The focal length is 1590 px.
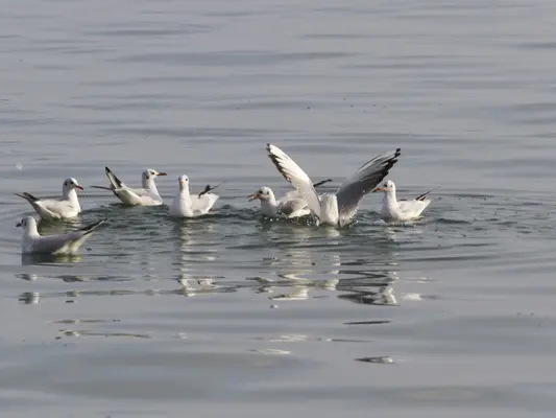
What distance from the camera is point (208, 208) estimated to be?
18.2m

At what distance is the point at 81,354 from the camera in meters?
11.6

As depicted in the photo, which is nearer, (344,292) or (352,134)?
(344,292)

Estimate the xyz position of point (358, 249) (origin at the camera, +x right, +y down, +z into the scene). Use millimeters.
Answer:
(809, 405, 16066)

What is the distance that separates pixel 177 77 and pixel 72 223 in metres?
11.3

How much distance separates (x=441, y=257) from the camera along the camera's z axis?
50.7ft

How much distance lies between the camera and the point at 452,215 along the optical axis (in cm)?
1788

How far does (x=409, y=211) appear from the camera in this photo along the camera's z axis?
698 inches

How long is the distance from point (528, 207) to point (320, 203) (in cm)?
234

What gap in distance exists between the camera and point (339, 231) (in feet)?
56.7

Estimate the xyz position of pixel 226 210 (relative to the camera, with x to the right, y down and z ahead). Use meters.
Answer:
(-0.60, 0.02, 18.65)

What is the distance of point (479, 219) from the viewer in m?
17.4

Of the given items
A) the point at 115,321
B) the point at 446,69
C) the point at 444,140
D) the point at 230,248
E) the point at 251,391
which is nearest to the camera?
the point at 251,391

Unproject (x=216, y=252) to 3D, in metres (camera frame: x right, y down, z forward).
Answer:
(-0.61, 0.43, 15.92)

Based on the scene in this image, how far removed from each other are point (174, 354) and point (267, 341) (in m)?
0.82

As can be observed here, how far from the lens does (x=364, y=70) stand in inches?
1179

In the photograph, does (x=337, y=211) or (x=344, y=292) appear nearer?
(x=344, y=292)

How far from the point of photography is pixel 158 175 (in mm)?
19556

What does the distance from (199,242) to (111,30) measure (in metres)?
21.4

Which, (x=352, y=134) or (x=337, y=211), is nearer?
(x=337, y=211)

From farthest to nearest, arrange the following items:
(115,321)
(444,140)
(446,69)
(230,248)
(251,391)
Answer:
1. (446,69)
2. (444,140)
3. (230,248)
4. (115,321)
5. (251,391)

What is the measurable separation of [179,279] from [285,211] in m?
3.96

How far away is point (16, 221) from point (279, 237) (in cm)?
307
